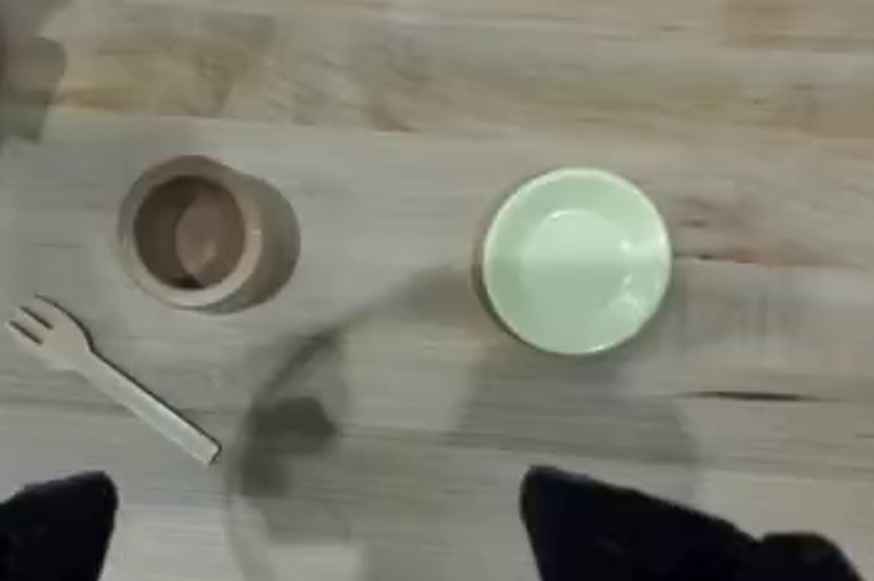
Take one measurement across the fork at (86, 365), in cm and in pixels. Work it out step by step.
Real span ≈ 11.3 cm
Edge pixels: (18, 306), (204, 466)
Apparent span = sqrt((204 - 18)^2 + (466 - 306)^2) = 245 px
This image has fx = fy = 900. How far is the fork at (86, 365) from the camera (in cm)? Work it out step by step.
Depth = focal length * real span / apparent span = 900 * 11.3 / 245 = 41.5 cm
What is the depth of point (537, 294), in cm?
39.6
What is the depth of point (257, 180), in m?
0.372
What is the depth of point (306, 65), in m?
0.399
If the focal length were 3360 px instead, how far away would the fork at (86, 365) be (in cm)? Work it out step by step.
Depth = focal length * real span / apparent span = 3360 * 11.3 / 245 = 155.0 cm
